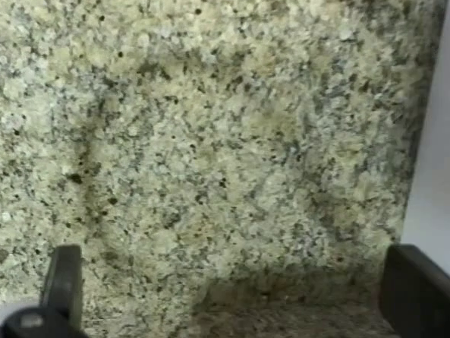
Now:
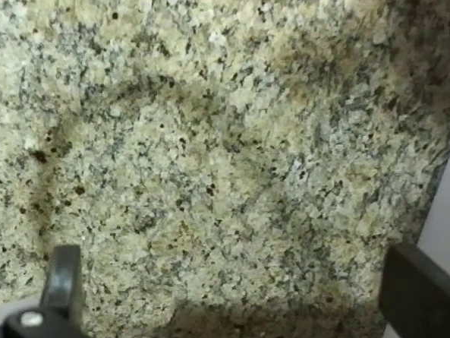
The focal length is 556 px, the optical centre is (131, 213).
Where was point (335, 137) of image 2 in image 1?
[322, 122]
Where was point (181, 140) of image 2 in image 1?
[191, 146]
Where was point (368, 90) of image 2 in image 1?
[343, 79]
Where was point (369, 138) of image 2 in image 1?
[351, 118]
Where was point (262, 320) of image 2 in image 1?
[284, 285]
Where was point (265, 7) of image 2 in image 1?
[244, 26]
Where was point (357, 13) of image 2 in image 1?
[322, 17]
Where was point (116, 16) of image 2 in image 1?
[121, 54]
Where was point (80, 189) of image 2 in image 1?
[113, 200]
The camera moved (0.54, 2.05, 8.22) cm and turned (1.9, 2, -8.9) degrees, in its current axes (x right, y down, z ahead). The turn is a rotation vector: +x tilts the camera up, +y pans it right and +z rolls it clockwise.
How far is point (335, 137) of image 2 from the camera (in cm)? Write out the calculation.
In image 1: (322, 122)
Lens distortion: small
Corrected for the turn = (322, 122) rotated by (-1.9, -2, 8.9) degrees = (310, 170)
Parallax in y = 170 − 137 = 33 px
Pixels from centre = 170 − 213 = -43 px
Depth = (focal length × move down − pixels from centre × move ahead) / parallax = (556 × 2.05 − (-43) × 8.22) / 33 = (1139.8 − (-353.46)) / 33 = 1493.26 / 33 = 45.3 cm
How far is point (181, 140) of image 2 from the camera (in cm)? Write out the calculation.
In image 1: (191, 146)
Lens distortion: small
Corrected for the turn = (191, 146) rotated by (-1.9, -2, 8.9) degrees = (179, 173)
Parallax in y = 173 − 140 = 33 px
Pixels from centre = 173 − 213 = -40 px
Depth = (focal length × move down − pixels from centre × move ahead) / parallax = (556 × 2.05 − (-40) × 8.22) / 33 = (1139.8 − (-328.8)) / 33 = 1468.6 / 33 = 44.5 cm
